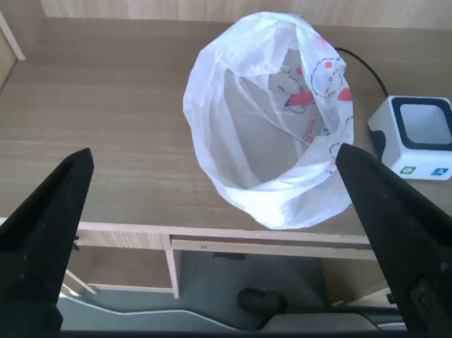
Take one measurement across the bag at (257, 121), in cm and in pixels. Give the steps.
Real span ≈ 22.3 cm
Edges: (190, 124), (351, 117)
Apparent span = √((351 − 190)² + (124 − 117)²) = 161 px
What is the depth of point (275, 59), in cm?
54.9
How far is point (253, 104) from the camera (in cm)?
54.7
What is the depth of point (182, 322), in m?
1.002
